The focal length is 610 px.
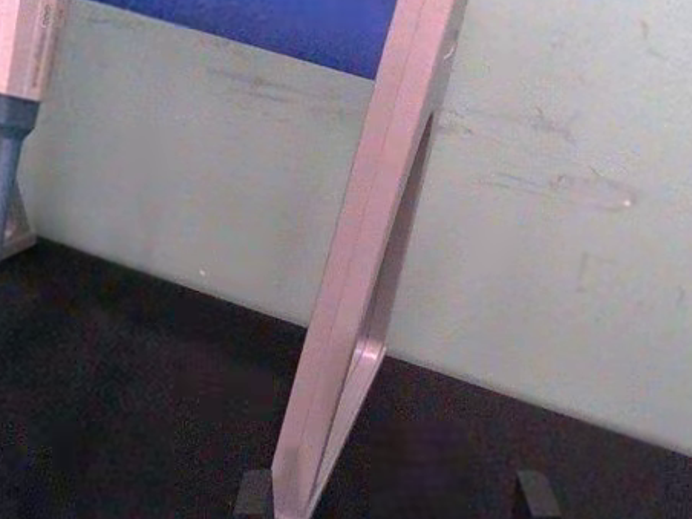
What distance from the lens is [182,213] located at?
445 mm

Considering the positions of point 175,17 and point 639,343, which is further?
point 639,343

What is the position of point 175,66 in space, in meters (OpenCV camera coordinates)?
(-0.111, -0.125, 0.404)

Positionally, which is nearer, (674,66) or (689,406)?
(674,66)

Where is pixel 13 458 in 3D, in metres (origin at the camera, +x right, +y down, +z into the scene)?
(-0.164, 0.098, 0.295)

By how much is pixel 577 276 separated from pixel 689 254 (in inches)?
2.59

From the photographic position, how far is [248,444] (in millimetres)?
330

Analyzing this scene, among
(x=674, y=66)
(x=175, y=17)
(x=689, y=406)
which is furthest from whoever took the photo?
(x=689, y=406)

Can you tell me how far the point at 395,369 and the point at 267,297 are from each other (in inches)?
4.37

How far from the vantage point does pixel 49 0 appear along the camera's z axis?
248mm

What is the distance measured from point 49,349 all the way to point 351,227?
22.9cm

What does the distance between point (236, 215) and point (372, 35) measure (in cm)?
22.1

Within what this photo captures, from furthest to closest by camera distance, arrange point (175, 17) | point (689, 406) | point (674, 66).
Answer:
point (689, 406) → point (674, 66) → point (175, 17)

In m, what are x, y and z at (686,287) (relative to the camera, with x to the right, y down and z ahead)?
(0.212, 0.017, 0.366)

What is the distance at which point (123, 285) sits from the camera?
1.461ft

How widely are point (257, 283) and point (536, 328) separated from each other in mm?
203

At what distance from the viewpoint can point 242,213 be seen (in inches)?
17.00

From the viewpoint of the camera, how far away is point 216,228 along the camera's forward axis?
0.443m

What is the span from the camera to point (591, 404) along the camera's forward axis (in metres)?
0.414

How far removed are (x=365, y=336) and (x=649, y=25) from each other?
24.2cm

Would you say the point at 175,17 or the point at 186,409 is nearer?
the point at 175,17

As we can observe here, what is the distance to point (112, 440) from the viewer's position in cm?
31.7

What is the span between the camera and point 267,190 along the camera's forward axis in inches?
16.53
